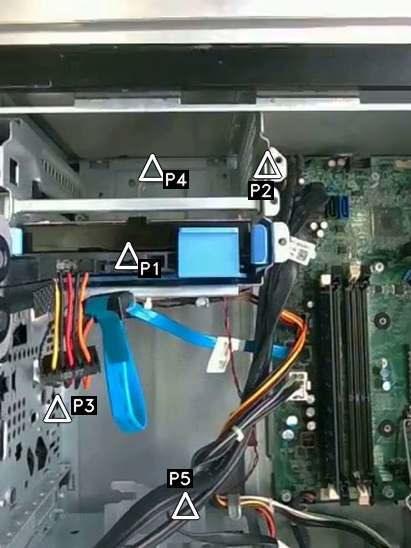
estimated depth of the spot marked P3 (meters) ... 0.351
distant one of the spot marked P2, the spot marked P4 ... spot marked P4
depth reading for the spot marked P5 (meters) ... 0.271
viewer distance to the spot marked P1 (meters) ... 0.217
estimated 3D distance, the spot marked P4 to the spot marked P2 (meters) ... 0.166
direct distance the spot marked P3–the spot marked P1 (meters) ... 0.181
